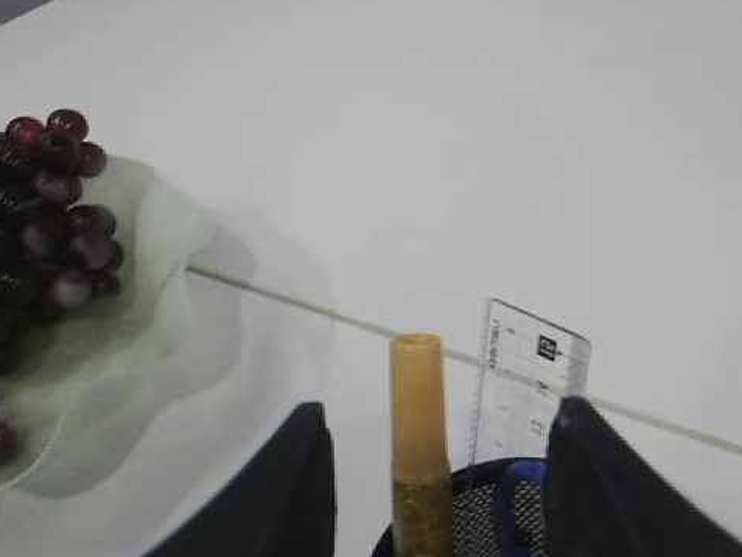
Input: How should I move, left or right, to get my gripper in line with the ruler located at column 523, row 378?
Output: right
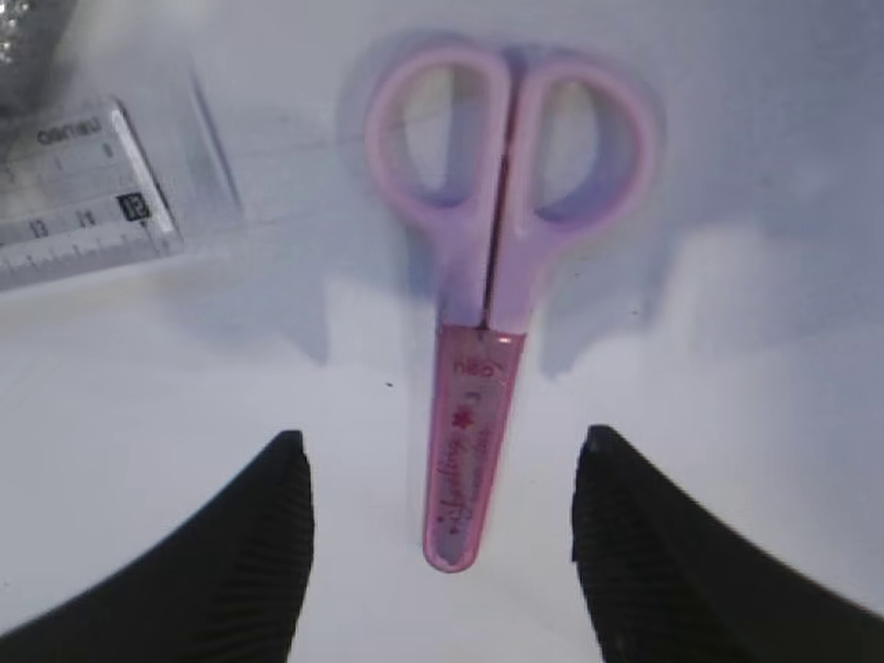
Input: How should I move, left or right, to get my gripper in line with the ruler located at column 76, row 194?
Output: left
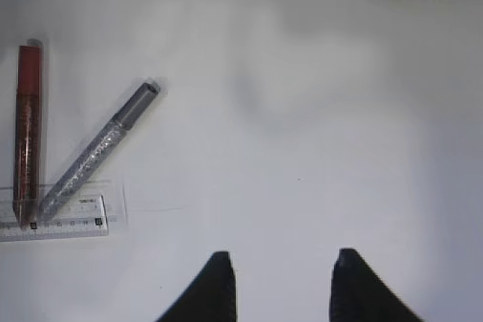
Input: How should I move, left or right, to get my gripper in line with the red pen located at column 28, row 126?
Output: left
